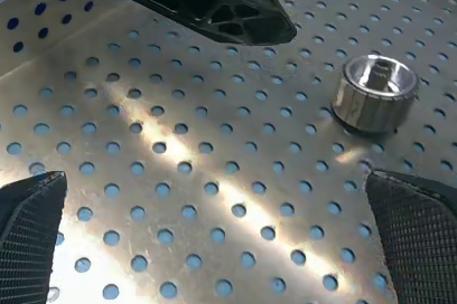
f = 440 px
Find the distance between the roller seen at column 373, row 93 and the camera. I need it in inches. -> around 8.2 inches
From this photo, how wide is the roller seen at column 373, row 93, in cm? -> around 3.5 centimetres
